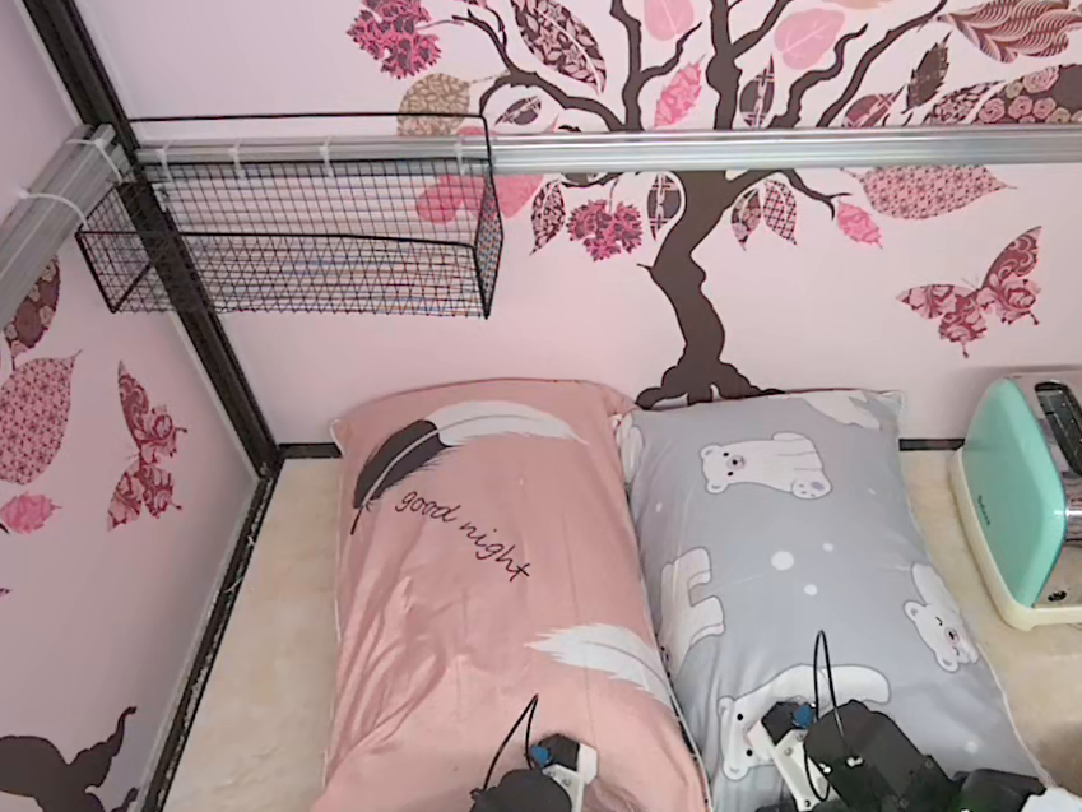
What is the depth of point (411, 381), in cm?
120.1
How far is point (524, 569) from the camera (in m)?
0.915
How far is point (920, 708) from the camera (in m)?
0.827
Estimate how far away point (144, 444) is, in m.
1.007
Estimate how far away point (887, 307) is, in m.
1.145
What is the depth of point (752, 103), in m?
0.938
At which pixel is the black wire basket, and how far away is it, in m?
(363, 221), 0.980 m
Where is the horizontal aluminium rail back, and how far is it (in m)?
(330, 148), 0.927 m
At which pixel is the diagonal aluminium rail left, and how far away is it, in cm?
(83, 175), 84.6 cm
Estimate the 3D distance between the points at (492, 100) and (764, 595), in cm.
56.3
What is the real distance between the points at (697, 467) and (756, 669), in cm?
26.1
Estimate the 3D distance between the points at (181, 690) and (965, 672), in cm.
86.2
